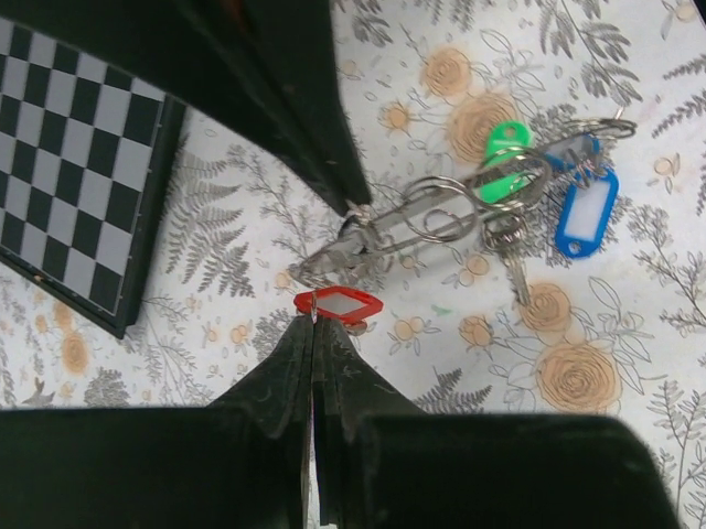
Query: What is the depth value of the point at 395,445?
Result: 1.2 in
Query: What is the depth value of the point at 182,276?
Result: 14.8 in
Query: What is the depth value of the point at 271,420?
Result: 2.8 in
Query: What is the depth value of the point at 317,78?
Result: 3.8 in
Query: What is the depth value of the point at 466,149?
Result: 11.1 in
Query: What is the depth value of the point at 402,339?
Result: 11.9 in
